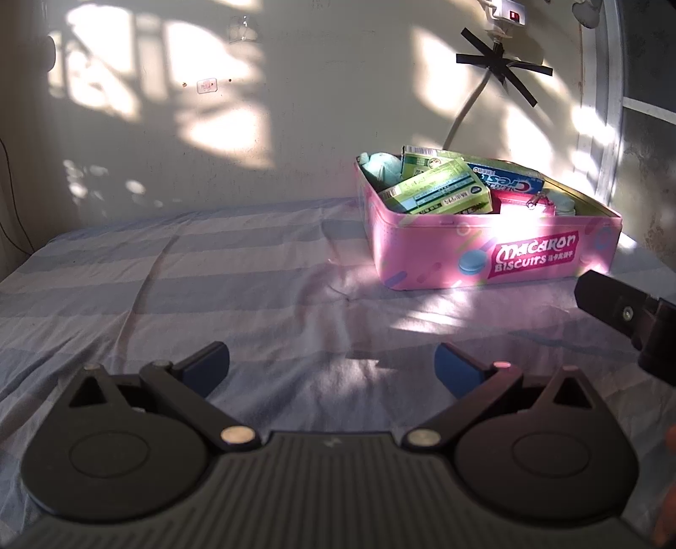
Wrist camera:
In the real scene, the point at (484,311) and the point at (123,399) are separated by 10.0 inches, point to point.
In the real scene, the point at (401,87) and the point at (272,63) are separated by 8.3 inches, point to point.
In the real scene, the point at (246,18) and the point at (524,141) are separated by 21.6 inches, point to point.
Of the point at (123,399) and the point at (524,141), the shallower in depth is the point at (123,399).
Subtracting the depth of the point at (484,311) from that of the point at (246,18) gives 4.7 inches.
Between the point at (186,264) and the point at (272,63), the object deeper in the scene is the point at (272,63).
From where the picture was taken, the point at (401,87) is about 17.5 inches away.
